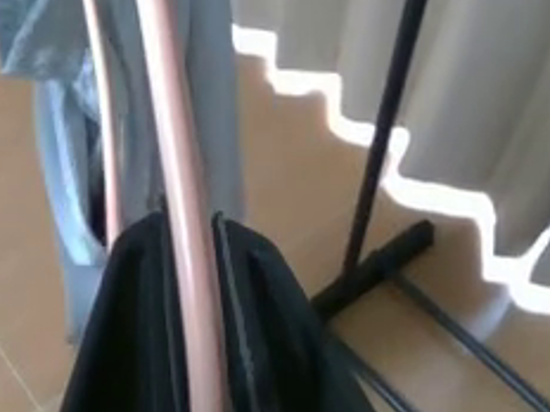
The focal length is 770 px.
sensor-to-point at (340, 136) distance: 144 cm
the point at (480, 325) distance from the point at (271, 219): 37 cm
the point at (480, 325) distance from viewpoint: 122 cm
